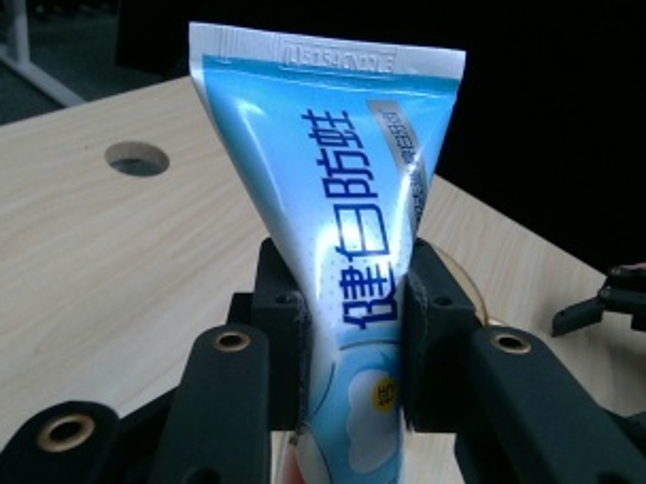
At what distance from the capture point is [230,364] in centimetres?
6.6

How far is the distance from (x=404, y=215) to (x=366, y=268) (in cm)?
1.3

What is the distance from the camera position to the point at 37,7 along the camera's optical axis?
1852 millimetres

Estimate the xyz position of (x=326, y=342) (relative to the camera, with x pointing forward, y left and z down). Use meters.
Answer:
(0.082, 0.000, 0.018)

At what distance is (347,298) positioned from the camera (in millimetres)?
84

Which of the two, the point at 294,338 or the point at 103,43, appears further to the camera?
the point at 103,43

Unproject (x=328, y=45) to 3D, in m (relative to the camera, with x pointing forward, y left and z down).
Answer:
(0.094, -0.001, -0.040)

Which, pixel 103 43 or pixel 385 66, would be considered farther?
pixel 103 43

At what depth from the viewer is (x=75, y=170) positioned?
329mm

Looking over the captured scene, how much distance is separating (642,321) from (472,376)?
36.6 centimetres

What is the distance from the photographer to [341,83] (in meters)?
0.097

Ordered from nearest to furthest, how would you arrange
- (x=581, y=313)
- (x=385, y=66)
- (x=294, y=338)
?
1. (x=294, y=338)
2. (x=385, y=66)
3. (x=581, y=313)

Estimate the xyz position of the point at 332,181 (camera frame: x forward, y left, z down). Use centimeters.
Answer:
(8.8, -0.2, -1.2)

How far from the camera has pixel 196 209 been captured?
1.130ft

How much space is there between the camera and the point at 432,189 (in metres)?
0.491

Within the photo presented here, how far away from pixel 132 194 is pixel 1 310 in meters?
0.125

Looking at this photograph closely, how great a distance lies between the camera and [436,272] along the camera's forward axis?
8.7 centimetres

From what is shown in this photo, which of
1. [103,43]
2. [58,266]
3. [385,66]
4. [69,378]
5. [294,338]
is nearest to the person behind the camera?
[294,338]

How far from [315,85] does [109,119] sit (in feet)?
1.165

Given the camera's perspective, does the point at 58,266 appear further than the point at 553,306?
No

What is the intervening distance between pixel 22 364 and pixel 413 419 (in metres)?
0.215

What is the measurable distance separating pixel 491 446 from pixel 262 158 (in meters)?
0.062

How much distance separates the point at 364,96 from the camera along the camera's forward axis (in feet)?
0.318
